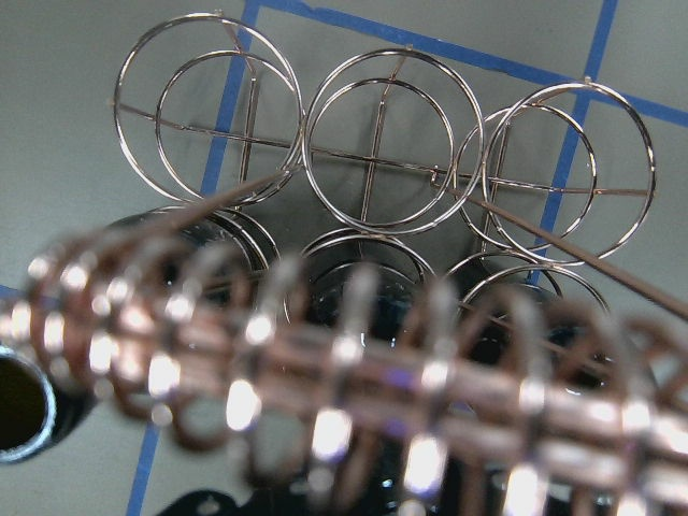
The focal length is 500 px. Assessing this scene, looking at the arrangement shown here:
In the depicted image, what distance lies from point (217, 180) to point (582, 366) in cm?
26.5

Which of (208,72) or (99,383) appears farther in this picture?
(208,72)

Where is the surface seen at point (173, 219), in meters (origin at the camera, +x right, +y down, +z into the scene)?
(-0.056, -0.011, 0.158)

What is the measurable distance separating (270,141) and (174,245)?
0.22m

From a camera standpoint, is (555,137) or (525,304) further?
(555,137)

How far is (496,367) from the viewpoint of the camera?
0.23 metres

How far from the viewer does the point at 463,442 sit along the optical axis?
113 mm

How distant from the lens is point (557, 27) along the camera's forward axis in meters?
0.34

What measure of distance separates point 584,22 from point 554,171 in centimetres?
10.3

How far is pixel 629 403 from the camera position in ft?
0.35

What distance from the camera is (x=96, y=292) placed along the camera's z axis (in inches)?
4.57

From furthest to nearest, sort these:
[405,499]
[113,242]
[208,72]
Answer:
[208,72], [405,499], [113,242]

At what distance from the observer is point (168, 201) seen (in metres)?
0.34

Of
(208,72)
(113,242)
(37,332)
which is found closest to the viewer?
(37,332)

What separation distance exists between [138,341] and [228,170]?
244 millimetres

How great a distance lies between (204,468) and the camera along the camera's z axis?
36.7 centimetres

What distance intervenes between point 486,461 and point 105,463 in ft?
1.13

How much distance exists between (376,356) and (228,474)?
0.983 feet

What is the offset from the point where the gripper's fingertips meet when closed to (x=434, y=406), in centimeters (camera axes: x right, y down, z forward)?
(0.9, -2.5, -4.5)

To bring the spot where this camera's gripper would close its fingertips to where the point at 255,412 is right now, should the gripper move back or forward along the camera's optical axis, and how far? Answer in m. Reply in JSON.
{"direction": "back", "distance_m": 0.036}

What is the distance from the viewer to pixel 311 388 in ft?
0.39

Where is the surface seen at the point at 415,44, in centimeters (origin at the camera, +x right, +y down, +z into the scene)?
(4.4, -14.3, 33.8)

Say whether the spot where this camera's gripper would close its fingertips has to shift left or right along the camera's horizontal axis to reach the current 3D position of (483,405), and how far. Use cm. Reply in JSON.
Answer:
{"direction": "right", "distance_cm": 2.0}

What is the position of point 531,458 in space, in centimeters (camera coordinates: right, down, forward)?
(3.9, 4.4, 10.8)

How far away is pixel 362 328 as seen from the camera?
150 mm

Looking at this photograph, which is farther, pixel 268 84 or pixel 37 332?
pixel 268 84

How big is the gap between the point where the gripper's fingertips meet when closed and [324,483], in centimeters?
4.5
